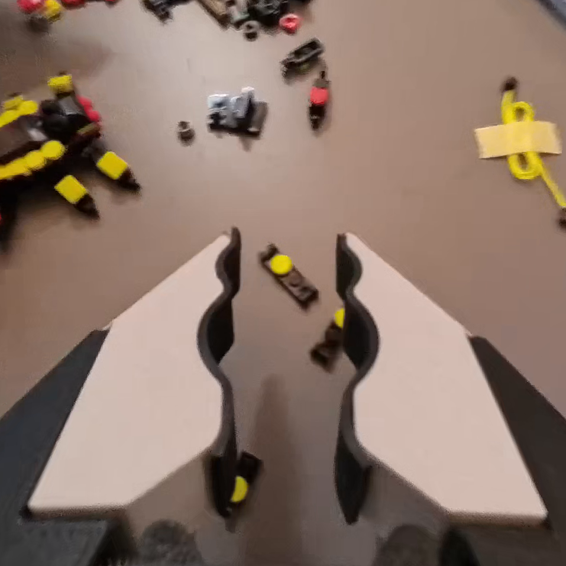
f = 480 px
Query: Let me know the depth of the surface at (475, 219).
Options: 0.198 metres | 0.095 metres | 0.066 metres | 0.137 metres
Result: 0.198 metres
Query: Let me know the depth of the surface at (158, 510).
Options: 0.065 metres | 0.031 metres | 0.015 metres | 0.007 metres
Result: 0.065 metres
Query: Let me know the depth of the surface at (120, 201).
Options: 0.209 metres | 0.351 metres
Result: 0.209 metres
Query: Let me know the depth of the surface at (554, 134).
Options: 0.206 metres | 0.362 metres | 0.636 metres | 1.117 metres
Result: 0.206 metres
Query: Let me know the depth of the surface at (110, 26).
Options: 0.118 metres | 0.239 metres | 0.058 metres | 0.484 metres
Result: 0.239 metres
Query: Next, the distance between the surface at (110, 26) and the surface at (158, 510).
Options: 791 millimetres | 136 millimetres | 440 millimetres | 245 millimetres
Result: 245 millimetres
